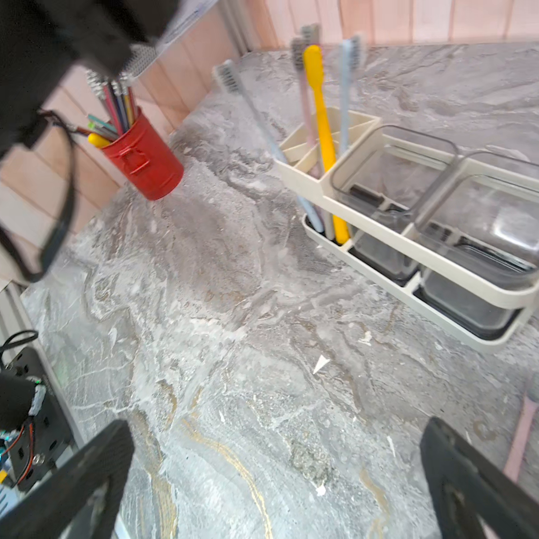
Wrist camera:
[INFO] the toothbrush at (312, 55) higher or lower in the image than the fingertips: higher
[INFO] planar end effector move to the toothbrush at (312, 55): right by 0.022 m, up by 0.118 m
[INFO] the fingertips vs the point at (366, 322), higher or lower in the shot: lower
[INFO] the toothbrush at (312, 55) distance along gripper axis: 0.193 m
